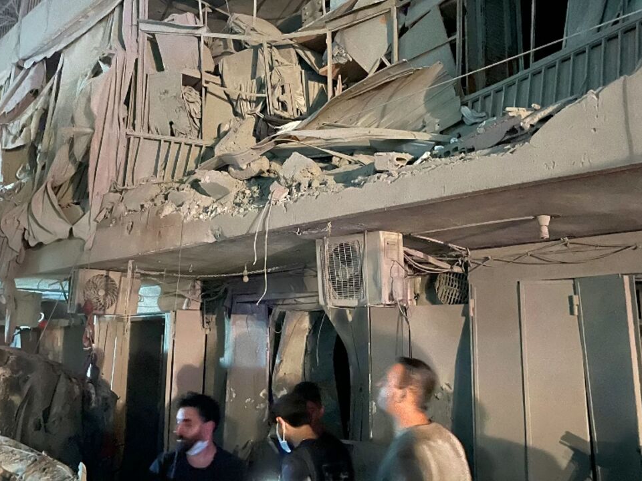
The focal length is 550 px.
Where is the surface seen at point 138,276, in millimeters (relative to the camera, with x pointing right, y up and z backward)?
(-2377, -464, -7099)

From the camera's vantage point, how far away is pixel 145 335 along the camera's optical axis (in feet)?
30.4

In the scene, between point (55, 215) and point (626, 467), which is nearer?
point (626, 467)

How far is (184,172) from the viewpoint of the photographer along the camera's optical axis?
24.2ft

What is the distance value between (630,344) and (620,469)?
1015 millimetres

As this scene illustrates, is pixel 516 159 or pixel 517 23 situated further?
pixel 517 23

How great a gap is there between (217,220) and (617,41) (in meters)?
3.88

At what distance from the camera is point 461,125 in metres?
5.86

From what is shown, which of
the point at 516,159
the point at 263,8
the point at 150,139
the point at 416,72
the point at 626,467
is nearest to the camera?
the point at 516,159

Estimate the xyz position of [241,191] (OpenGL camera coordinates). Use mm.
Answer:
(-809, 497, -5538)

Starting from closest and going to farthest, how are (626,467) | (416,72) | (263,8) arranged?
(626,467), (416,72), (263,8)

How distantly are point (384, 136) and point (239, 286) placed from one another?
12.1 ft

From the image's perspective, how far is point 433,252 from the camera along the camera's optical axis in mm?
5677

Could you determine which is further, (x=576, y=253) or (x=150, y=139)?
(x=150, y=139)

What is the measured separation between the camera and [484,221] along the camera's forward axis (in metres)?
4.28

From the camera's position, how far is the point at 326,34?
25.7ft

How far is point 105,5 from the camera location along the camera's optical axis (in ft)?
26.0

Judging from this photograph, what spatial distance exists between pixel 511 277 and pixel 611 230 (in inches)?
39.1

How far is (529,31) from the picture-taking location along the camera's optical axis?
270 inches

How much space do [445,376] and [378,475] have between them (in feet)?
9.35

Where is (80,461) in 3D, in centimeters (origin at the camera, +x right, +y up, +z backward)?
(-292, -268, -662)

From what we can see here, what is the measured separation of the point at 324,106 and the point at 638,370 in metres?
4.15

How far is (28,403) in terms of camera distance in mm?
6279
